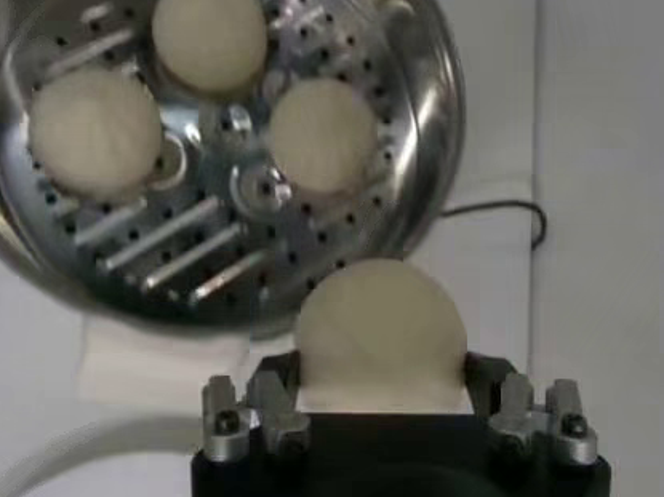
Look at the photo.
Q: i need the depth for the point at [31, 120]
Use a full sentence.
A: Relative to the camera, the point at [31, 120] sits at a depth of 31.6 cm.
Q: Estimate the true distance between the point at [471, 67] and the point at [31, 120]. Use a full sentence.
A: The distance of the point at [471, 67] from the point at [31, 120] is about 45.5 cm.
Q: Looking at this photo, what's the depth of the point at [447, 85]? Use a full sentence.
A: Relative to the camera, the point at [447, 85] sits at a depth of 32.2 cm.
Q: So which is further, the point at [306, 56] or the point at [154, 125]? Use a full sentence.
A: When the point at [306, 56] and the point at [154, 125] are compared by camera distance, the farther is the point at [306, 56].
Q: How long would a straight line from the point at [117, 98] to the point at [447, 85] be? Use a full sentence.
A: The 3D distance between the point at [117, 98] and the point at [447, 85] comes to 20.0 cm.
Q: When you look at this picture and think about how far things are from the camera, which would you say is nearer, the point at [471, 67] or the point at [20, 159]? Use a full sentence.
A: Measured from the camera, the closer of the point at [471, 67] and the point at [20, 159] is the point at [20, 159].
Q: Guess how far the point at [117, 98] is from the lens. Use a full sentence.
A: As far as I can tell, the point at [117, 98] is 31.6 cm from the camera.
